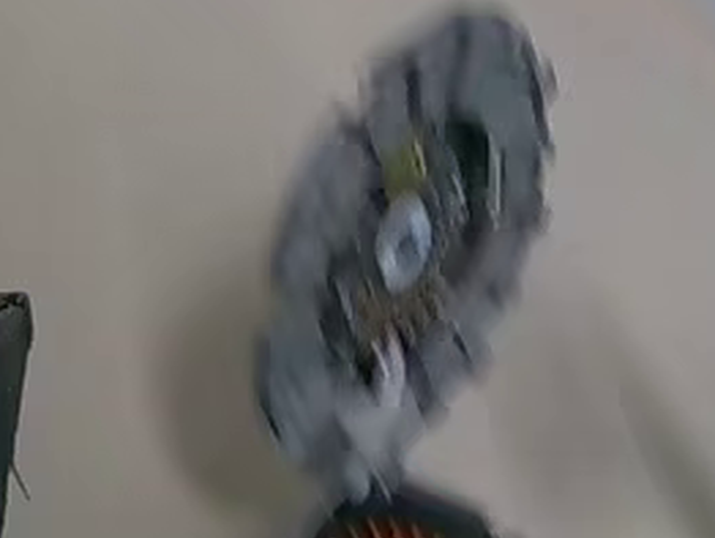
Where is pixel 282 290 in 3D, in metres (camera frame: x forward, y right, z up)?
(0.177, -0.012, -0.004)

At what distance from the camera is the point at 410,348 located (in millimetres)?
208

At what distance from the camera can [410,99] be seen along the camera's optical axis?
0.611 feet

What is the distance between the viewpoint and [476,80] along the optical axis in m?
0.200

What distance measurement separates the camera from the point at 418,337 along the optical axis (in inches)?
8.28

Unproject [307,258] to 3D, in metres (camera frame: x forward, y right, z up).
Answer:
(0.177, -0.008, 0.002)

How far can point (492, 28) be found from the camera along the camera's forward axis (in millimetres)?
197

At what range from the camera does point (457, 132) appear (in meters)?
0.203

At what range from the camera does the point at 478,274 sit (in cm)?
22.5

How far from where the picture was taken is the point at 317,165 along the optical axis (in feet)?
0.576

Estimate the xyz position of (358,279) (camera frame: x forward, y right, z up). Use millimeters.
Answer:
(192, 0, -2)

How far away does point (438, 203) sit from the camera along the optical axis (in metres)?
0.207
